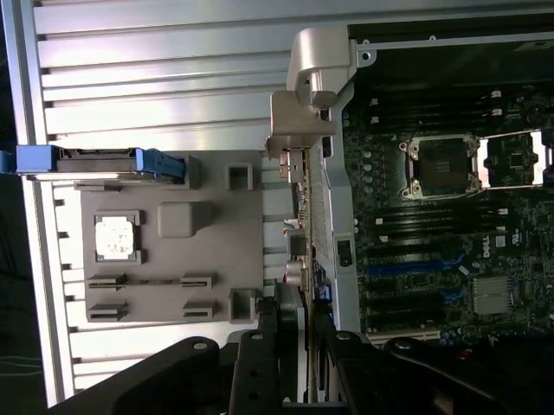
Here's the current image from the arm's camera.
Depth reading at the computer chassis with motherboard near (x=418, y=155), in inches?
15.7 inches, roughly.
